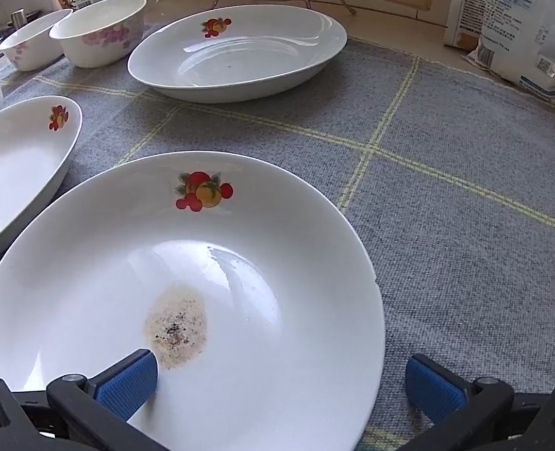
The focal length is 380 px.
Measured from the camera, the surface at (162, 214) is 7.6 inches away.
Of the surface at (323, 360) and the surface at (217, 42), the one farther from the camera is the surface at (217, 42).
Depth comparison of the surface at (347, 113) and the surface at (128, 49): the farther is the surface at (128, 49).
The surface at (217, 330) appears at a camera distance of 6.1 inches.
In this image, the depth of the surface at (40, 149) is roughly 10.2 inches.
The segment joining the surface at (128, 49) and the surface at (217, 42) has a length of 3.8 inches.
